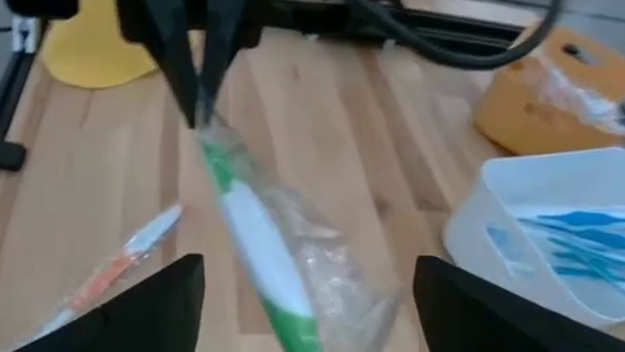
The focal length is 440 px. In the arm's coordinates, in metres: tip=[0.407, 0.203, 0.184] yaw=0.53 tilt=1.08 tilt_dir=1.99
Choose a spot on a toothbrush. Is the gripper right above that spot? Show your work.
Toothbrush: at (264, 252)
Spot straight below the gripper: below the picture
Error right in the picture ≈ -0.013 m
Error up in the picture ≈ 0.002 m
Picture right, in the arm's axes = (cos(yaw), sin(yaw)) = (cos(0.53), sin(0.53)) = (0.863, 0.506)
Picture up, in the arm's axes = (-sin(yaw), cos(yaw)) = (-0.506, 0.863)
Move = error right × picture right + error up × picture up = -0.013 × (0.863, 0.506) + 0.002 × (-0.506, 0.863) = (-0.012, -0.005) m
New position = tip + move = (0.407, 0.203) + (-0.012, -0.005) = (0.395, 0.198) m
Length of the move = √((-0.012)² + (-0.005)²) = 0.013 m
Lined up (within 0.02 m)? 0.013 < 0.02, so yes
